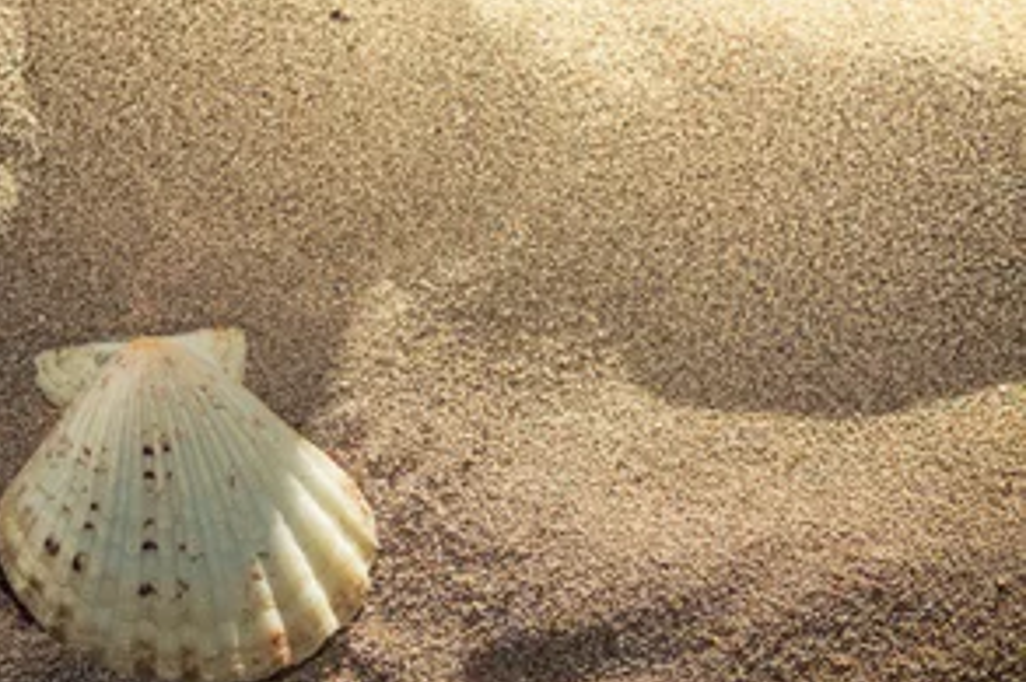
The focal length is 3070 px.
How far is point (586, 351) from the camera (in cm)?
44.5
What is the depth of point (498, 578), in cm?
42.1
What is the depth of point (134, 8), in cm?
48.6
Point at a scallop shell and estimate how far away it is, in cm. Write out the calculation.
Pixel: (180, 515)
Opposite edges: (36, 365), (327, 638)
Size in pixels = √((327 − 36)² + (638 − 365)²) = 399 px
Real size ≈ 5.4 cm
Depth = focal length × real size / size in pixels = 3070 × 5.4 / 399 = 41.5 cm
